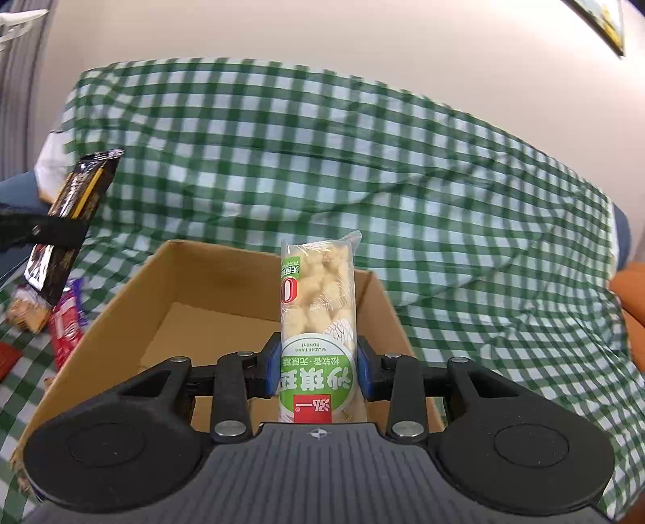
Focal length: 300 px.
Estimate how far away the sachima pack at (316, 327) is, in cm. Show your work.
True size ≈ 3.4 cm
Opposite edges: (281, 328), (356, 326)
Size in pixels = √((356 - 281)² + (328 - 326)²) = 75 px
Distance = focal length · true size / size in pixels = 300 · 3.4 / 75 = 13.6 cm
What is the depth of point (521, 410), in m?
0.055
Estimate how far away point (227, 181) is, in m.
0.571
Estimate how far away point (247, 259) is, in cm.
38.4
